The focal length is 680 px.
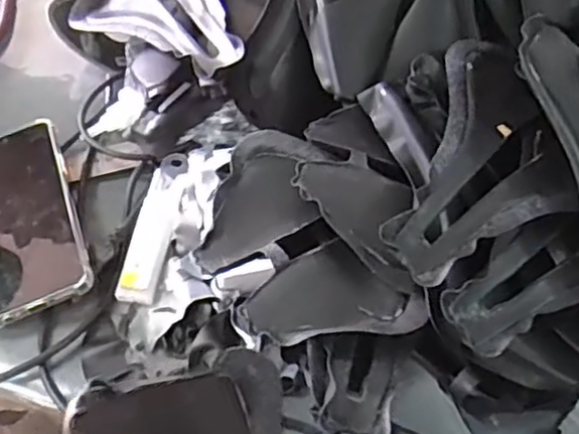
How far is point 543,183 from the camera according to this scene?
444mm

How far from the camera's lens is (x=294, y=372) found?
1.457 ft

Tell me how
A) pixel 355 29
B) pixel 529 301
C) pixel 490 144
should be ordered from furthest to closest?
pixel 355 29 → pixel 490 144 → pixel 529 301

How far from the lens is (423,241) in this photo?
40.1 cm

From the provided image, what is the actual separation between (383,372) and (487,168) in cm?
15.4

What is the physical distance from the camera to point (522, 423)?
45.1cm

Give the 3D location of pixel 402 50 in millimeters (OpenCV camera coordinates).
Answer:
(87, -129, 522)

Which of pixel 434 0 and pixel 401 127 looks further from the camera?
pixel 434 0

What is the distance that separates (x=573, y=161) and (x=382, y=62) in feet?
0.53

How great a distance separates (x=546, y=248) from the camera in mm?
441

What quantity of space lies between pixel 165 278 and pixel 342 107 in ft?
0.58

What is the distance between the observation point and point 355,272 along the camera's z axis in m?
0.41

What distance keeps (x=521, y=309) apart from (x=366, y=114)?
0.570 feet

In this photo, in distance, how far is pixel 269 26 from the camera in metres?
0.52

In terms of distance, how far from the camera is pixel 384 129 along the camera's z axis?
47.0 cm

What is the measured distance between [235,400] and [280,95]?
0.30m

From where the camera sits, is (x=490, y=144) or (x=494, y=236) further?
(x=490, y=144)

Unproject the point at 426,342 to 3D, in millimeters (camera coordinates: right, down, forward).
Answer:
(88, 81, 436)

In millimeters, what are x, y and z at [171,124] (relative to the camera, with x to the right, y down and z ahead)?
(-92, -73, 537)

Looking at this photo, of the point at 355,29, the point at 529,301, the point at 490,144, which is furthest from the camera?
the point at 355,29

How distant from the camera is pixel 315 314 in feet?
1.33

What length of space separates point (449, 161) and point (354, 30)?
0.477ft

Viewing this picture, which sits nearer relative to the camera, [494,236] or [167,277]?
[494,236]
